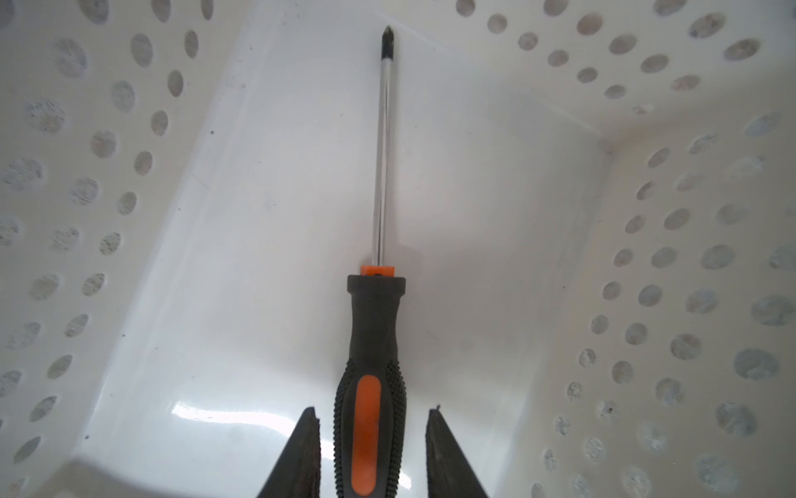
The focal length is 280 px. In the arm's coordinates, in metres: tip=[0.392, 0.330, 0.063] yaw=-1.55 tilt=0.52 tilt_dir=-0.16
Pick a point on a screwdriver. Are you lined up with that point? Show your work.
Screwdriver: at (373, 328)
Where the gripper would land: (399, 397)
Gap right in the image ≈ -0.010 m
Gap up in the image ≈ 0.024 m
Image right, in the arm's axes = (cos(yaw), sin(yaw)) = (cos(-1.55), sin(-1.55)) = (0.021, -1.000)
Image up, in the arm's axes = (-sin(yaw), cos(yaw)) = (1.000, 0.021)
Move = gap right * image right + gap up * image up = -0.010 * (0.021, -1.000) + 0.024 * (1.000, 0.021) = (0.024, 0.011) m
New position = tip + move = (0.392, 0.330) + (0.024, 0.011) = (0.416, 0.341) m
Length of the move = sqrt(0.024^2 + 0.011^2) = 0.026 m
Lined up (within 0.02 m)? 0.026 >= 0.02, so no
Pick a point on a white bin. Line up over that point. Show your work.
White bin: at (108, 142)
Where the gripper would land: (399, 397)
Gap right in the image ≈ -0.097 m
Gap up in the image ≈ 0.084 m
Image right, in the arm's axes = (cos(yaw), sin(yaw)) = (cos(-1.55), sin(-1.55)) = (0.021, -1.000)
Image up, in the arm's axes = (-sin(yaw), cos(yaw)) = (1.000, 0.021)
Move = gap right * image right + gap up * image up = -0.097 * (0.021, -1.000) + 0.084 * (1.000, 0.021) = (0.082, 0.099) m
New position = tip + move = (0.392, 0.330) + (0.082, 0.099) = (0.474, 0.429) m
Length of the move = sqrt(0.082^2 + 0.099^2) = 0.129 m
Lined up before the move (within 0.02 m)? 0.129 >= 0.02, so no
